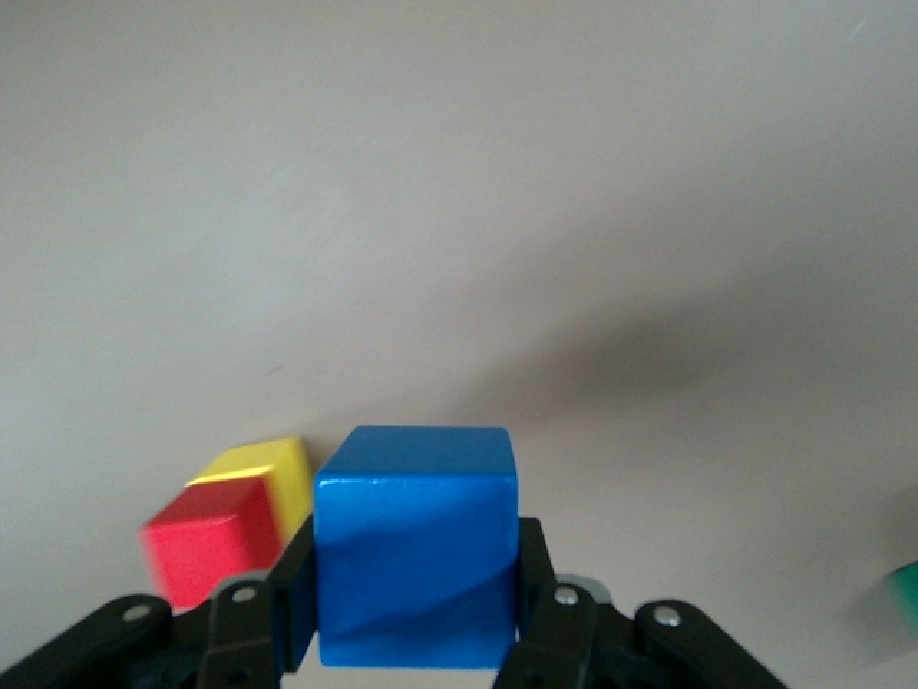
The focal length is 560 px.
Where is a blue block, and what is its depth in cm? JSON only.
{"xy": [416, 524], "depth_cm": 13.2}
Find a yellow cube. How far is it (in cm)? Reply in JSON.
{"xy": [276, 460], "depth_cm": 32.8}
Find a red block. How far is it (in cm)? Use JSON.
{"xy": [215, 531], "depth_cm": 26.5}
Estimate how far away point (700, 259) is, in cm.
33.0
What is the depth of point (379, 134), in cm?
32.2
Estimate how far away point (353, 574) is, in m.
0.133
